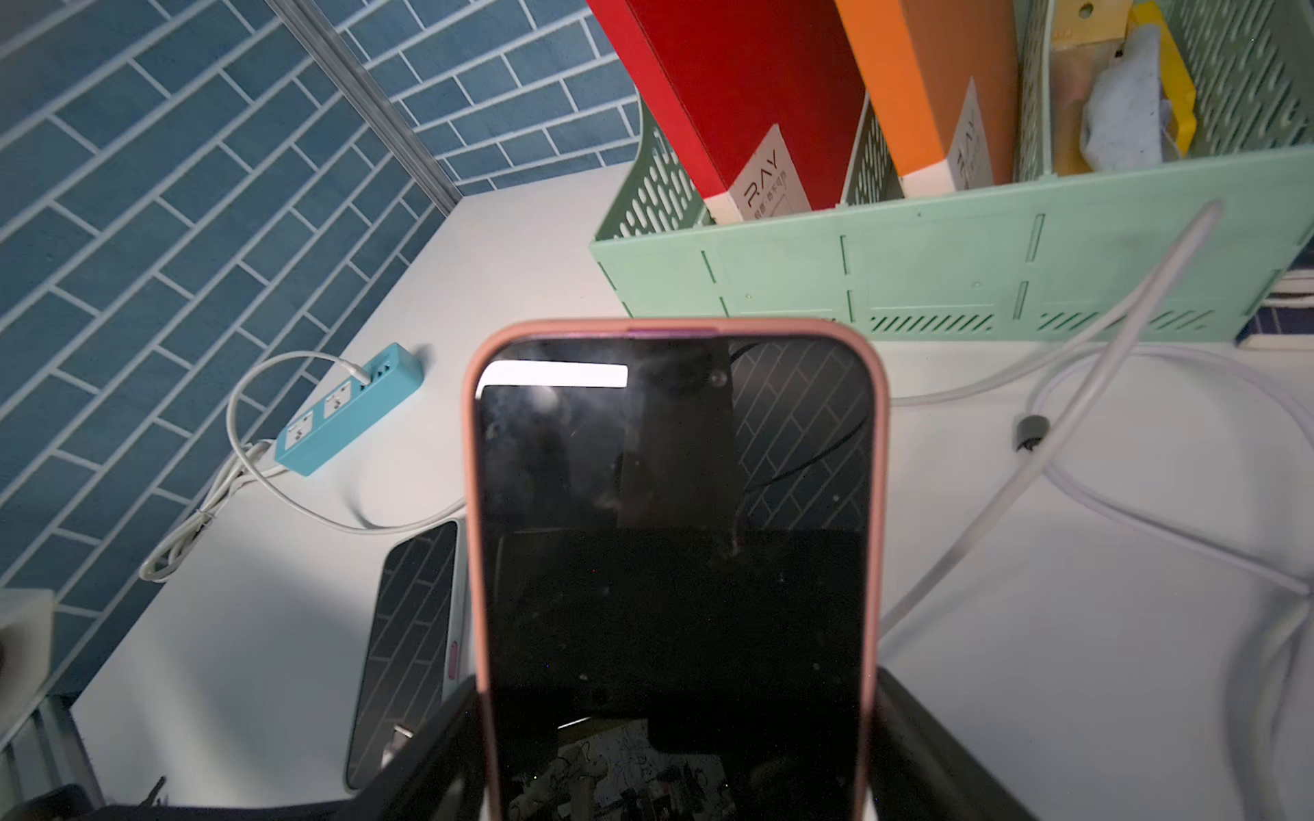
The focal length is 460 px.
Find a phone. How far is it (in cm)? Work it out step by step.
Location: (677, 449)
Edges: (469, 570), (879, 570)
Size in the image = 879 - 469 = 410 px
Real size ≈ 7.5 cm
Depth = focal length * real size / size in the image = 460 * 7.5 / 410 = 8.4 cm
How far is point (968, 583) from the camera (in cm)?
20.5
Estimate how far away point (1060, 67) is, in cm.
30.5
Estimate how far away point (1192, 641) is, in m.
0.17
